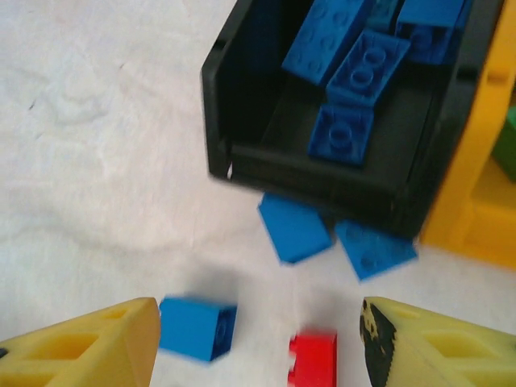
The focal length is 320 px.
For a straight-on approach to the blue brick @ (334, 23), what lateral and vertical repositioning does the gripper need first, in inches? 1.9 inches to the right, 3.2 inches up
Across and up/down, how far is the red lego from where the TCP is pointing, in inches? 1.2 inches to the right, 2.9 inches down
Quick check: fingertips to the blue brick @ (334, 23), along the approach axis, how far, in inches? 6.2 inches
The red lego is how far from the camera, in inches? 6.5 inches
